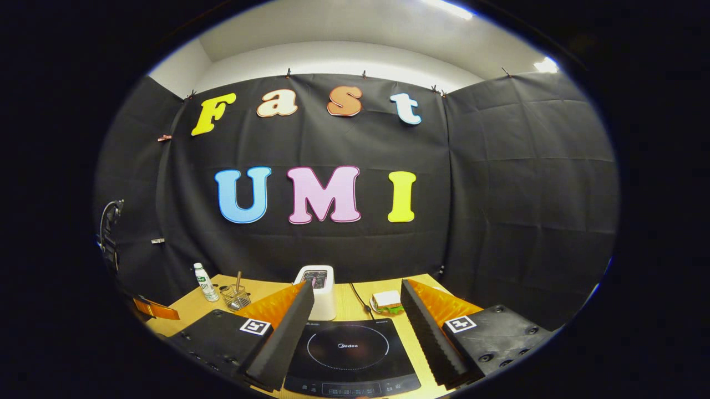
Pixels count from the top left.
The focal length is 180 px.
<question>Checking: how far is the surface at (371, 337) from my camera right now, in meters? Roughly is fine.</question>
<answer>0.36 meters</answer>
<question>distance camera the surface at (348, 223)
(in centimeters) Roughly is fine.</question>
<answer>93 centimeters</answer>
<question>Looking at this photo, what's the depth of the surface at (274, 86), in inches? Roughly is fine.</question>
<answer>33 inches</answer>
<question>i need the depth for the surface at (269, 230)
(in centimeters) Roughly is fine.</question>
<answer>87 centimeters</answer>
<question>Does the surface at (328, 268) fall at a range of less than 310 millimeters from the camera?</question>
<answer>No</answer>
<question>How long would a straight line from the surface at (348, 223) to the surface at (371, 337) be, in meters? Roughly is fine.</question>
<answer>0.66 meters</answer>
